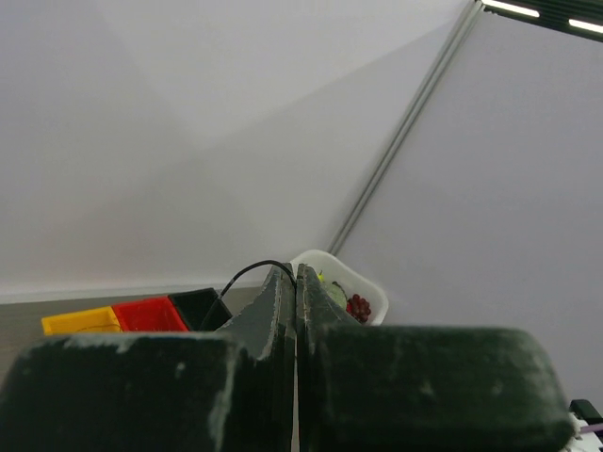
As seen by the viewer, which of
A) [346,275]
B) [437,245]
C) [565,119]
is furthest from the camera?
[346,275]

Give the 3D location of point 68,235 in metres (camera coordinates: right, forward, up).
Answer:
(-0.478, 0.748, -0.016)

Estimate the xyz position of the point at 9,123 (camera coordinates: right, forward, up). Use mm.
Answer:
(-468, 585, 167)

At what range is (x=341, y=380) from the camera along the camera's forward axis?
0.032 meters

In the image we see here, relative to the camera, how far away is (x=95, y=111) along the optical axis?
63.9 cm

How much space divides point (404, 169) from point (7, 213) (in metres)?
0.947

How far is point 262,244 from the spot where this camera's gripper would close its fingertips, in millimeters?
933

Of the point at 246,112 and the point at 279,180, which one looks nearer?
the point at 246,112

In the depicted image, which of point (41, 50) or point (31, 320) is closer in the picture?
point (41, 50)

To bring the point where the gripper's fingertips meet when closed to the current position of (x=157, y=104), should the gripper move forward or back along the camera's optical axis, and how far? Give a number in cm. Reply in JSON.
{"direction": "forward", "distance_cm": 53.8}

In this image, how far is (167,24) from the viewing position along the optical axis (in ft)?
2.015

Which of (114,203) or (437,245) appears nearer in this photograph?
(114,203)

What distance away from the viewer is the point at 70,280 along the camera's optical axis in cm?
81.1

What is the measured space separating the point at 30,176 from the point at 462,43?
3.405 feet

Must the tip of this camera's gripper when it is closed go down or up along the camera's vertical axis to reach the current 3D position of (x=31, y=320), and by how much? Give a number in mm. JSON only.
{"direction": "down", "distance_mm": 165}

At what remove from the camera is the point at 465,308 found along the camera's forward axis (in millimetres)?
925

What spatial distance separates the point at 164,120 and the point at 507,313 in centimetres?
85.7

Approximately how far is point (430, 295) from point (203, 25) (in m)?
0.828

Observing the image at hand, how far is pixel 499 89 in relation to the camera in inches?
35.17

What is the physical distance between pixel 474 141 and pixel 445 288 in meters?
0.385

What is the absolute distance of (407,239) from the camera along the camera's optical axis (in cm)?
106.5

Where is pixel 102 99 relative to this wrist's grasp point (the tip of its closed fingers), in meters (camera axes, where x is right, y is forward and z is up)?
(-0.342, 0.483, 0.240)

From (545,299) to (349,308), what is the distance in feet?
1.615

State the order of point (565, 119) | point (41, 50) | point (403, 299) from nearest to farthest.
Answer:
point (41, 50)
point (565, 119)
point (403, 299)

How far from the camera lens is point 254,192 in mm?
942

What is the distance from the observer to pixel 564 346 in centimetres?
76.2

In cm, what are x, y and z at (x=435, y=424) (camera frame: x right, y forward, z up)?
(1.0, 2.9, -1.5)
